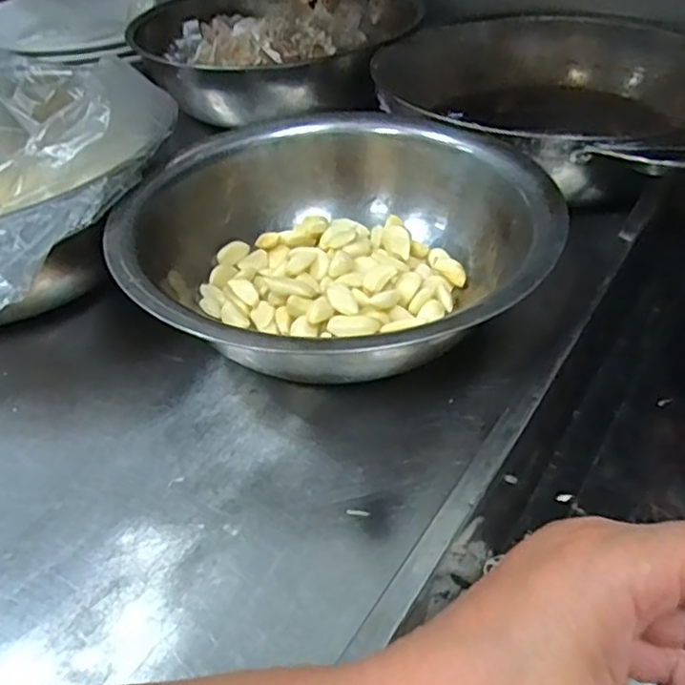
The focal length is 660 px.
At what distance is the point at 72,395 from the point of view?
429 millimetres

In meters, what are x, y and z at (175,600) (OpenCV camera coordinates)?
(-0.080, 0.123, 0.315)

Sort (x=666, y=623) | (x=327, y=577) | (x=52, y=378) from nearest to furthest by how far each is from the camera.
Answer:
(x=666, y=623)
(x=327, y=577)
(x=52, y=378)

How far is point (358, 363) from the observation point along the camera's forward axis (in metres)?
0.369

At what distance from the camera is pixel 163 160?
1.598 feet

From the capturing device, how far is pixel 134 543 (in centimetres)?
33.9

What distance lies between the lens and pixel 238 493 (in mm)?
360

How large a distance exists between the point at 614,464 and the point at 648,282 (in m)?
0.172

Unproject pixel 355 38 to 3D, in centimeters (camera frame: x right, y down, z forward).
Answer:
(1.5, -34.7, 75.8)

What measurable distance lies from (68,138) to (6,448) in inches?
7.69

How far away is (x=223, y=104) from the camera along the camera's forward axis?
28.31 inches

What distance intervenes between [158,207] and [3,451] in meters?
0.186

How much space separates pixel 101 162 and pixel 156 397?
155mm

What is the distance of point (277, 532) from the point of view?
0.340 metres

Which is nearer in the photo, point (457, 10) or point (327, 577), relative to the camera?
point (327, 577)

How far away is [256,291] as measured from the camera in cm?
47.5

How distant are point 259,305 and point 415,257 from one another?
12.4 cm

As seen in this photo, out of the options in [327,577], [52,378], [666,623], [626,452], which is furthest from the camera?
[52,378]

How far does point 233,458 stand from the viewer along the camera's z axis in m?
0.377

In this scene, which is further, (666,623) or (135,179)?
(135,179)

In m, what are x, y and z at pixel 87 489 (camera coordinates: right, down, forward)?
(-0.141, 0.082, 0.367)

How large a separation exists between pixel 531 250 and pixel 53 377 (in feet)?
1.049
